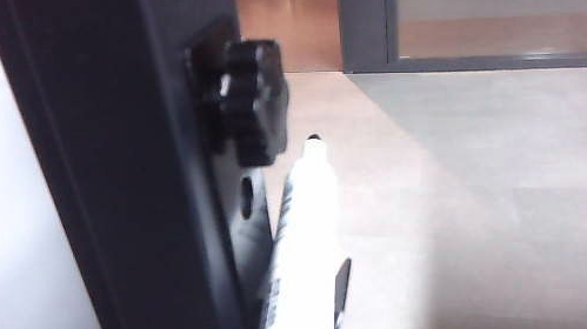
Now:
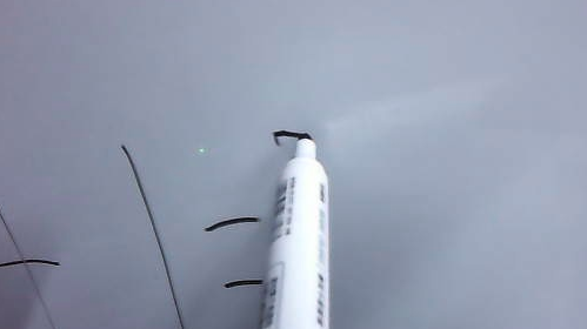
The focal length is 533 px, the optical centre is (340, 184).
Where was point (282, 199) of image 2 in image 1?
moved
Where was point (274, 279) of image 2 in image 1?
moved
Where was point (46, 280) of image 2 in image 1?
out of view
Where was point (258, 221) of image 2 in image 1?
out of view
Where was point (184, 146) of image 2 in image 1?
out of view
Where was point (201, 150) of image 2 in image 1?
out of view
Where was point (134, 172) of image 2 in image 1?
out of view
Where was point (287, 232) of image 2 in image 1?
moved
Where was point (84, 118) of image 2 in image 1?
out of view
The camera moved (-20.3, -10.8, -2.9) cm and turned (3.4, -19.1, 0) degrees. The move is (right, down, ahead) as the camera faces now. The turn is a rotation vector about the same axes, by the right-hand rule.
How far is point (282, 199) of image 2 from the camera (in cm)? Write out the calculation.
Same point in image 1: it moved, so can't triangulate
Estimated depth: about 13.3 cm
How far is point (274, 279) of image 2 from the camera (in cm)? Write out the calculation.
Same point in image 1: it moved, so can't triangulate
Estimated depth: about 11.2 cm
